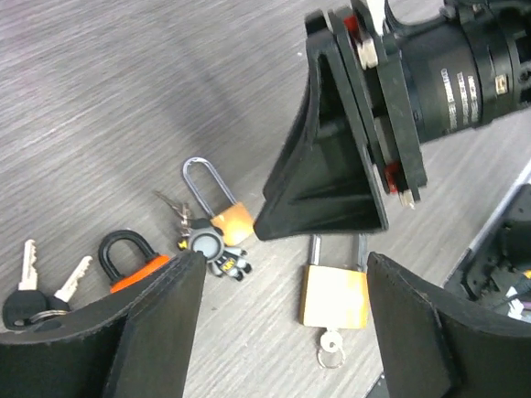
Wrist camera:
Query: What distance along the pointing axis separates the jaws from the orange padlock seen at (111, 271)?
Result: 4.1cm.
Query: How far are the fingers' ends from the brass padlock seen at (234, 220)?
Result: 13.4cm.
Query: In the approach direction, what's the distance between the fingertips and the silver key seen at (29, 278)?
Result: 2.9cm.
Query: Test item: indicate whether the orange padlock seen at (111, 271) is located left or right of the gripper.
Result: Left.
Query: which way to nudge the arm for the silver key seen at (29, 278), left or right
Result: Left.
